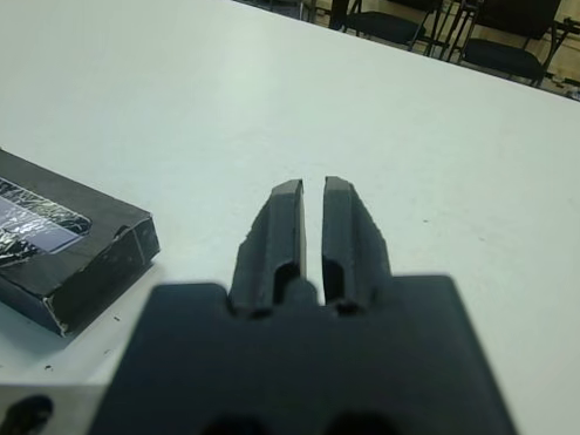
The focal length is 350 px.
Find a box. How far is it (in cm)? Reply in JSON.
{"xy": [50, 245], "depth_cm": 14.5}
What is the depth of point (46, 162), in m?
0.23
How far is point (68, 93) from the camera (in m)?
0.30
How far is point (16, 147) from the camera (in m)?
0.23
